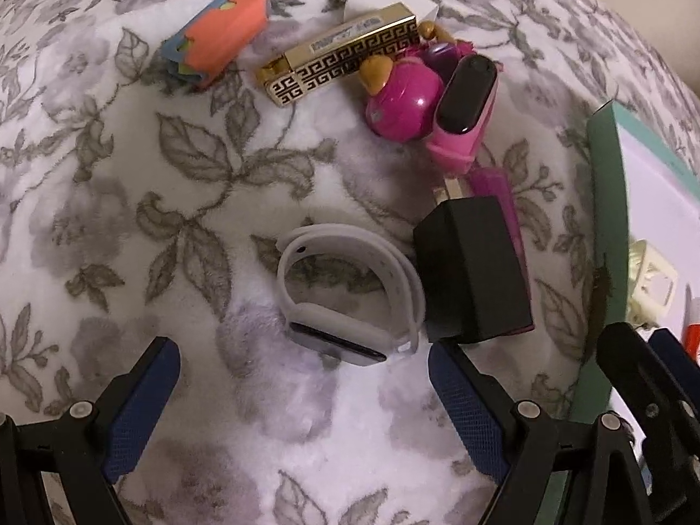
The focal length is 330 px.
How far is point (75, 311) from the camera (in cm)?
13.7
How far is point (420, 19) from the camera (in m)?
0.140
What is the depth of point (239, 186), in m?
0.147
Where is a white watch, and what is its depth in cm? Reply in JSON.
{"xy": [319, 328], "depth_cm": 10.5}
